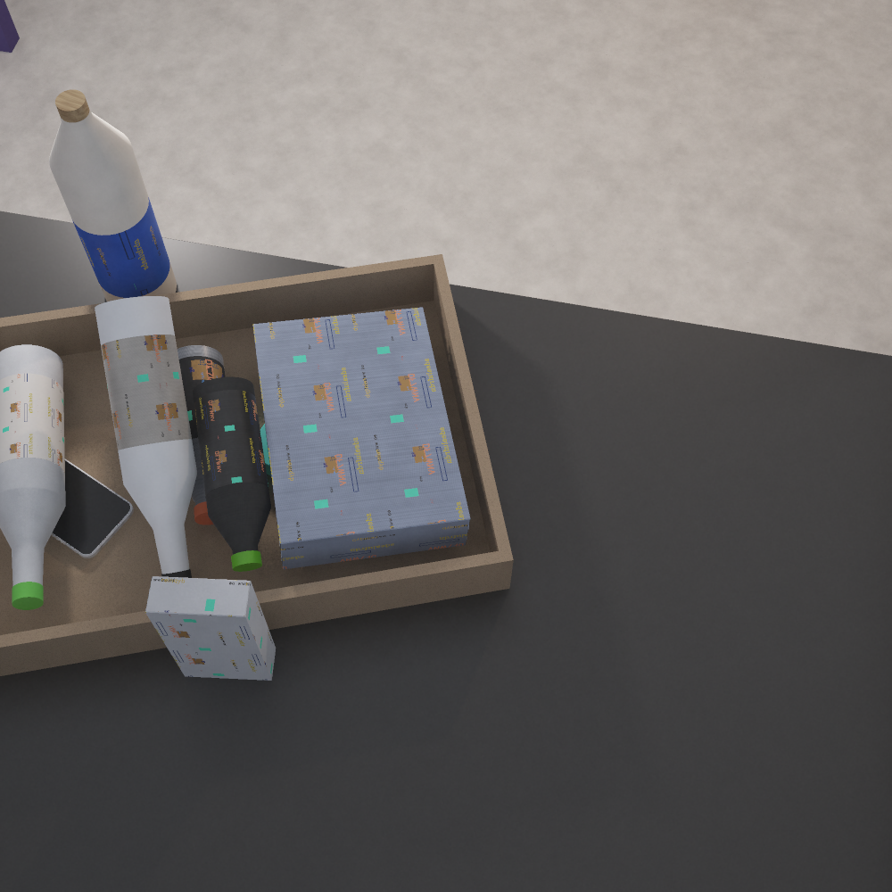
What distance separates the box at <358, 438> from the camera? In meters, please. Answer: 1.23 m.
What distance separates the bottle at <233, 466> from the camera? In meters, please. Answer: 1.18 m.
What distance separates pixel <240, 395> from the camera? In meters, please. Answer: 1.21 m.
